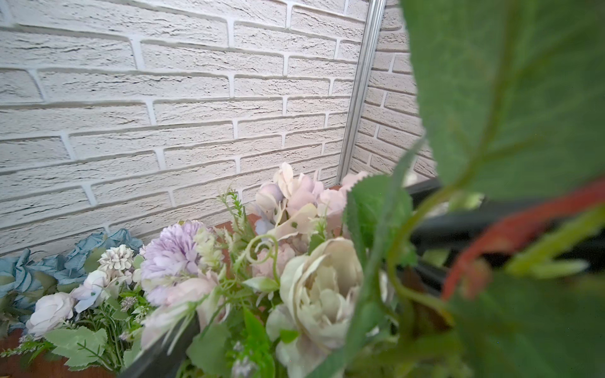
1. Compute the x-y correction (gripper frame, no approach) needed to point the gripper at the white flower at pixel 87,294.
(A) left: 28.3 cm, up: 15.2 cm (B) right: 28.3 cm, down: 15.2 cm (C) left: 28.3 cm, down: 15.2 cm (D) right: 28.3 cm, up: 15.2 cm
(C) left: 28.3 cm, down: 15.2 cm
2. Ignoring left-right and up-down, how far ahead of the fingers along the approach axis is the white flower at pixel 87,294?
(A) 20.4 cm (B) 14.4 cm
(B) 14.4 cm
